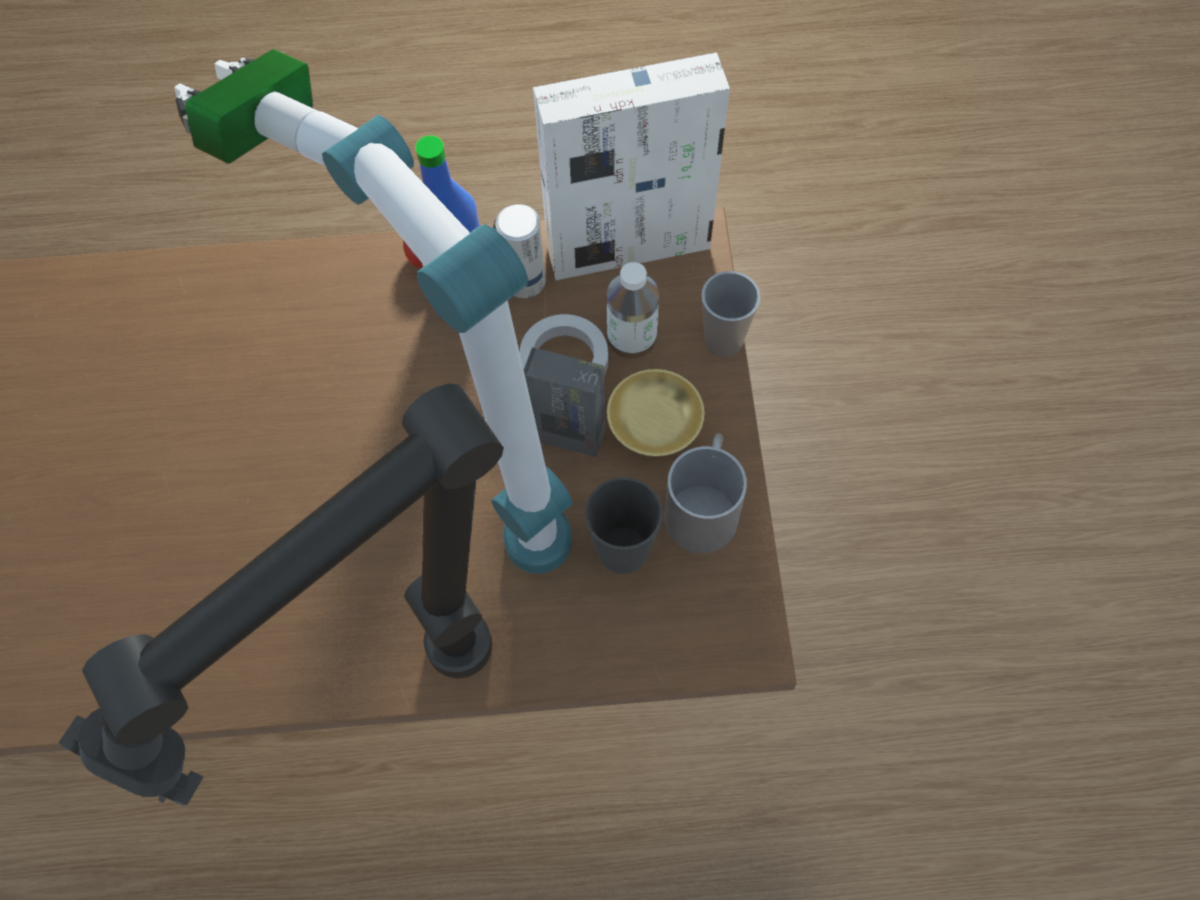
Question: How far is the bottle seen at (632,312) from where the picture was taken? Answer in a sentence.
Answer: The distance from the camera to the bottle seen at (632,312) is 4.7 ft.

Question: Which is closest to the camera between the spot at (534,202) and the box seen at (566,400)? Answer in a sentence.
Answer: Of the spot at (534,202) and the box seen at (566,400), the shallower in depth is the box seen at (566,400).

Question: The spot at (868,135) from the bowl seen at (655,412), distance? Answer in a sentence.
Answer: The bowl seen at (655,412) lies at a distance from the spot at (868,135) of about 4.3 ft.

